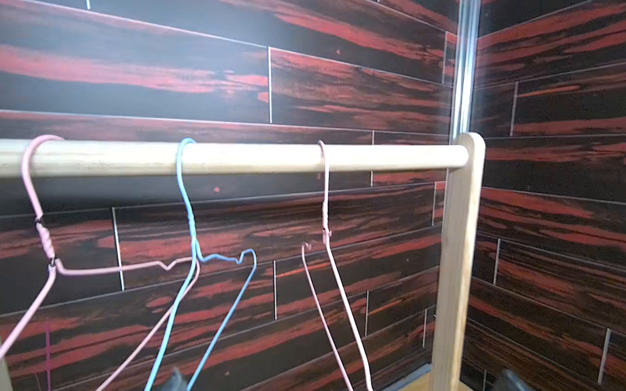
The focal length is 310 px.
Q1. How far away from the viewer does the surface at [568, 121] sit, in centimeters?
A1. 56.7 centimeters

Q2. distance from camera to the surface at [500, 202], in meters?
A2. 0.688 meters

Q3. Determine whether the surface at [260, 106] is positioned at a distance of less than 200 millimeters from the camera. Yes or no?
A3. no

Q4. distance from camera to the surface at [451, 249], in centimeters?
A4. 42.1 centimeters

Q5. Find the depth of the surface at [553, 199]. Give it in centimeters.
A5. 59.3 centimeters

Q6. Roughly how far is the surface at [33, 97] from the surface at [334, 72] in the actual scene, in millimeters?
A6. 414 millimeters

